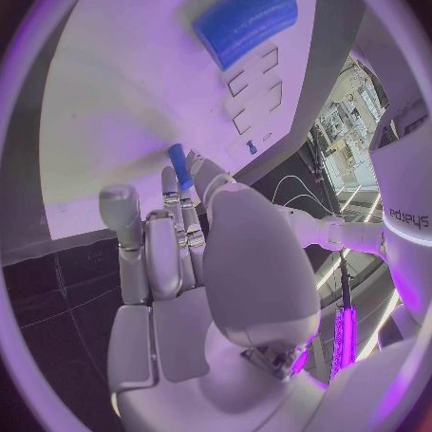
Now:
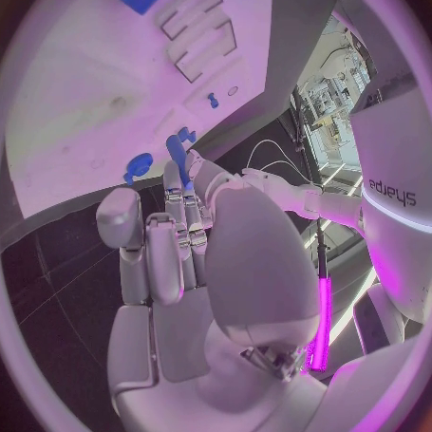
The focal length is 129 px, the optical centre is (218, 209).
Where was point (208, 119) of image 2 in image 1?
[241, 160]
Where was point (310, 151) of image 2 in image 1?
[327, 178]
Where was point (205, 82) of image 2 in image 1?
[247, 130]
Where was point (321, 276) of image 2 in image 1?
[345, 306]
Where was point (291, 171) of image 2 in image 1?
[314, 204]
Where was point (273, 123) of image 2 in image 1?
[293, 158]
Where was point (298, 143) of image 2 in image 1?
[317, 175]
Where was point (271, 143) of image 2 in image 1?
[293, 178]
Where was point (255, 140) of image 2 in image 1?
[279, 176]
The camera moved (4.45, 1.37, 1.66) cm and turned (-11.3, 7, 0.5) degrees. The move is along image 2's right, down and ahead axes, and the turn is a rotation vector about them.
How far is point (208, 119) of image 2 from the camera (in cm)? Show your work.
Match in image 1: (241, 160)
Lens distortion: too large to triangulate
Estimated depth ≈ 27.3 cm
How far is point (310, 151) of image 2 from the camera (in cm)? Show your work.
Match in image 1: (327, 178)
Lens distortion: too large to triangulate
Estimated depth ≈ 114.3 cm
